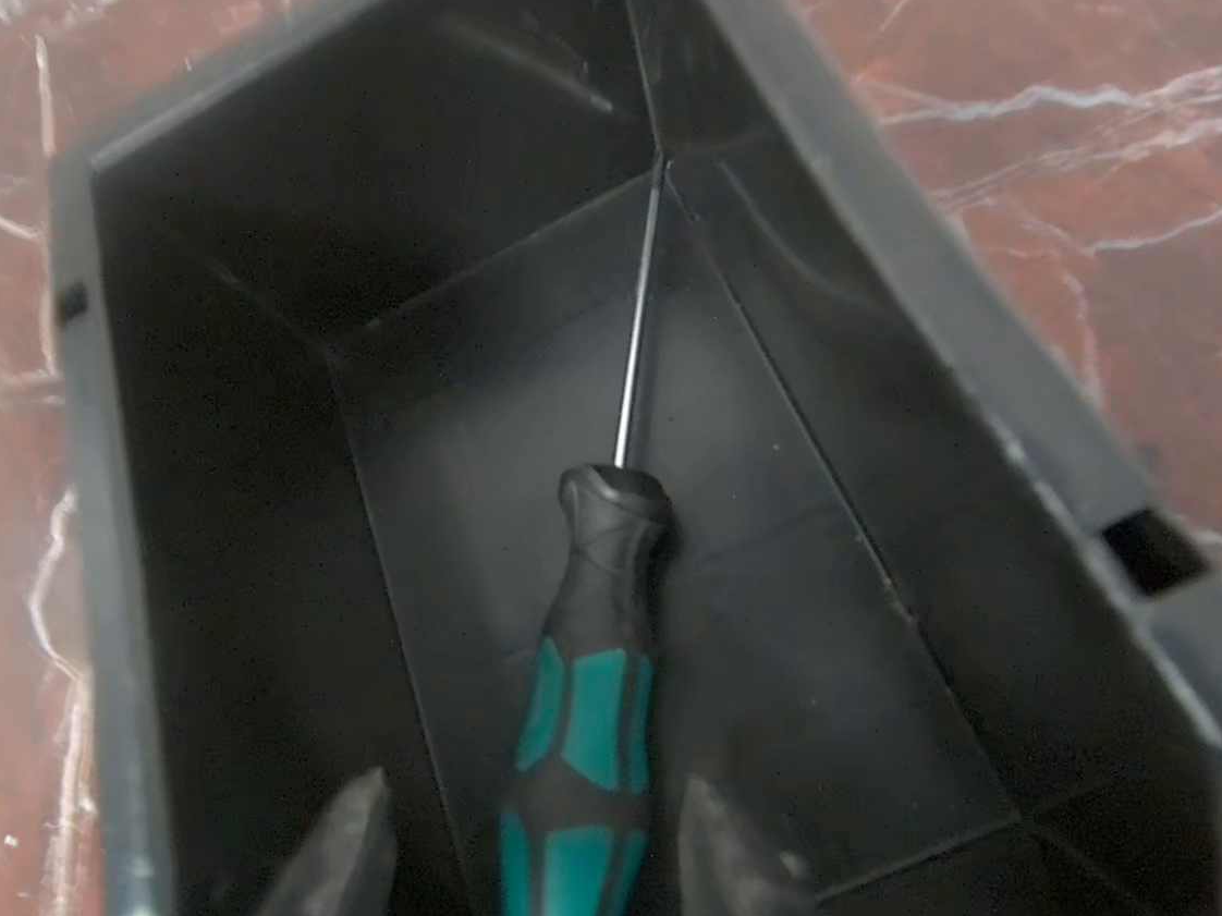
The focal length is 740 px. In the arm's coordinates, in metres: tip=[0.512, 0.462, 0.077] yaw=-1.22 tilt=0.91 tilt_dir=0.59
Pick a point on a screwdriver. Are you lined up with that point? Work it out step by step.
Screwdriver: at (578, 770)
Where the gripper would land if it went straight down: (576, 790)
Gap right in the picture ~ 0.000 m
Gap up in the picture ~ 0.003 m
Picture right, in the arm's axes = (cos(yaw), sin(yaw)) = (cos(-1.22), sin(-1.22)) = (0.344, -0.939)
Picture up, in the arm's axes = (-sin(yaw), cos(yaw)) = (0.939, 0.344)
Move = gap right * picture right + gap up * picture up = 0.000 * (0.344, -0.939) + 0.003 * (0.939, 0.344) = (0.003, 0.001) m
New position = tip + move = (0.512, 0.462) + (0.003, 0.001) = (0.515, 0.463) m
Length of the move = sqrt(0.003**2 + 0.001**2) = 0.003 m
Lined up (within 0.02 m)? 0.003 < 0.02, so yes
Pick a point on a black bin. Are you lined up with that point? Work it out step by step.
Black bin: at (440, 171)
Where the gripper would land if it went straight down: (576, 790)
Gap right in the picture ~ -0.021 m
Gap up in the picture ~ 0.111 m
Picture right, in the arm's axes = (cos(yaw), sin(yaw)) = (cos(-1.22), sin(-1.22)) = (0.344, -0.939)
Picture up, in the arm's axes = (-sin(yaw), cos(yaw)) = (0.939, 0.344)
Move = gap right * picture right + gap up * picture up = -0.021 * (0.344, -0.939) + 0.111 * (0.939, 0.344) = (0.097, 0.058) m
New position = tip + move = (0.512, 0.462) + (0.097, 0.058) = (0.609, 0.520) m
Length of the move = sqrt(0.097**2 + 0.058**2) = 0.113 m
Lined up (within 0.02 m)? 0.113 >= 0.02, so no
